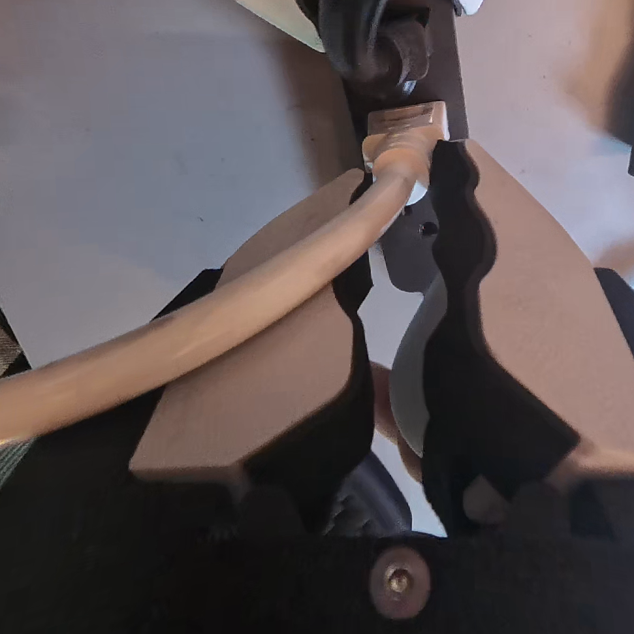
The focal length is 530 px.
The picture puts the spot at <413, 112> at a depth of 0.148 m.
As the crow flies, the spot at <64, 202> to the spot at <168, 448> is 0.197 m.
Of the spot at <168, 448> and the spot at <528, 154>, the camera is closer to the spot at <168, 448>.
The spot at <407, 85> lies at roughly 0.138 m from the camera.
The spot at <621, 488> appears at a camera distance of 0.062 m.
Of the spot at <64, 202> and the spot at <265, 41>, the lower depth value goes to the spot at <265, 41>.
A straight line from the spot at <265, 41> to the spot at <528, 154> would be 0.107 m long.
